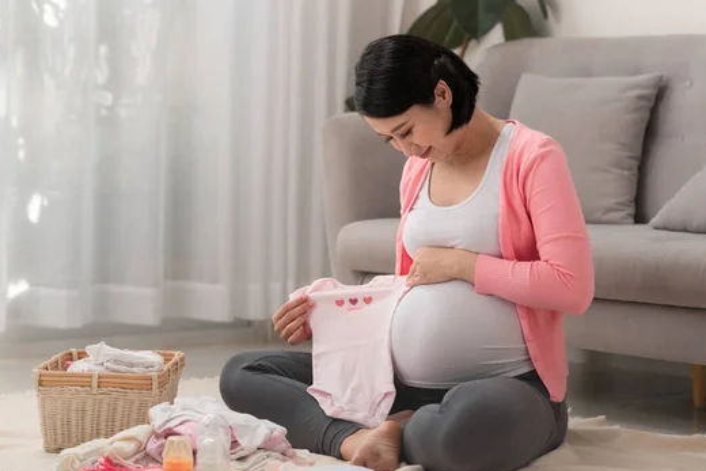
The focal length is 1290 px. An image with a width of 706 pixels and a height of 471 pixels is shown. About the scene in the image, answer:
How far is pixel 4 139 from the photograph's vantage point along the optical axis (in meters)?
3.70

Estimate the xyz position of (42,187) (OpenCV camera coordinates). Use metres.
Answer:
(-0.91, -0.14, 3.81)

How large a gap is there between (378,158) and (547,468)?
1477mm

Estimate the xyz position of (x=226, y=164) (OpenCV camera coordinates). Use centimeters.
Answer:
(-41, -23, 416)

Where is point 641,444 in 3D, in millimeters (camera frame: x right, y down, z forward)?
(581, 421, 2587)

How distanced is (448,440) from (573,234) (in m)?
0.42

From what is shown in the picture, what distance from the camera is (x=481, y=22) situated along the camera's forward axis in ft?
13.5

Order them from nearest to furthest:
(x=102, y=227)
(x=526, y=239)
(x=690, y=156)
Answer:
(x=526, y=239) → (x=690, y=156) → (x=102, y=227)

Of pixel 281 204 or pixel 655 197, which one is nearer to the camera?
pixel 655 197

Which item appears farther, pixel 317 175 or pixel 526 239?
pixel 317 175

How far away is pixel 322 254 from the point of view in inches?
173

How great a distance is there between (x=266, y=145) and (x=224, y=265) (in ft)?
1.38

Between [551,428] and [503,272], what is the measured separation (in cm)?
30

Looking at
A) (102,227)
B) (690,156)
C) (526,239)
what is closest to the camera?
(526,239)

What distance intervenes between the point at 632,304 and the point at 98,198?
1.79m

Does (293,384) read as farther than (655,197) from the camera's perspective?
No

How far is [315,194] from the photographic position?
438 centimetres

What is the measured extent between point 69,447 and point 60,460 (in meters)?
0.24

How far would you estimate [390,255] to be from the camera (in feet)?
10.8

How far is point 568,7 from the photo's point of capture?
4.14 meters

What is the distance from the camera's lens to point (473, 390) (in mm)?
2176

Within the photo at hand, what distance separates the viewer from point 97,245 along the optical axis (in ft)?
13.0

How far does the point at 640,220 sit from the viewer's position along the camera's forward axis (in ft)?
11.3
